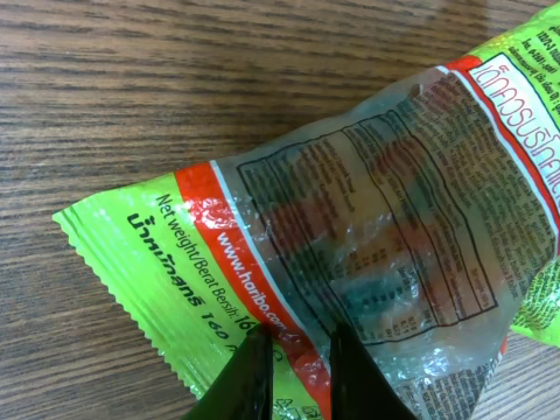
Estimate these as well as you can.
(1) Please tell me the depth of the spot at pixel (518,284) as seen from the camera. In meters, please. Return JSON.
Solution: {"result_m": 0.086}
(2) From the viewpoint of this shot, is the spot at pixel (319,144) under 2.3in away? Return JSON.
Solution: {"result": false}
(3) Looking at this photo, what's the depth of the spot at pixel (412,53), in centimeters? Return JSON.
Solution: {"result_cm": 11.5}
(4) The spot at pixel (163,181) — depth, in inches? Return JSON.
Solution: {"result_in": 3.3}
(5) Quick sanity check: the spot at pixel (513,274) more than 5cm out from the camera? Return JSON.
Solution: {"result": true}
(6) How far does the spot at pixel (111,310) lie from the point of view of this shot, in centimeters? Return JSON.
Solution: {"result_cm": 9.6}
